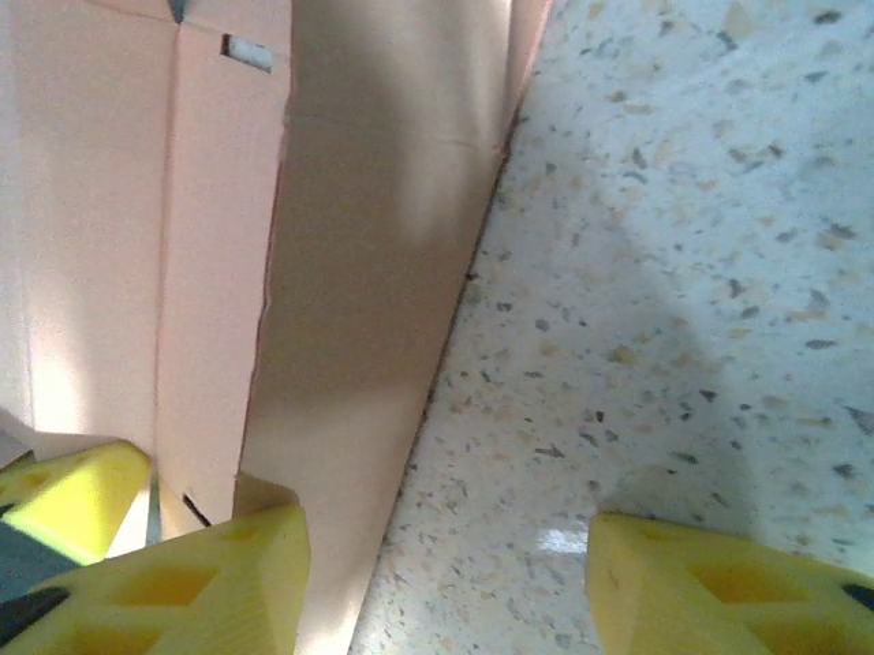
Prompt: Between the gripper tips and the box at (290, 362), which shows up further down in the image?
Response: In the image, the gripper tips appear further down.

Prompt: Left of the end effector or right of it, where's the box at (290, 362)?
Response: In the photo, the box at (290, 362) is found to the left of the gripper.

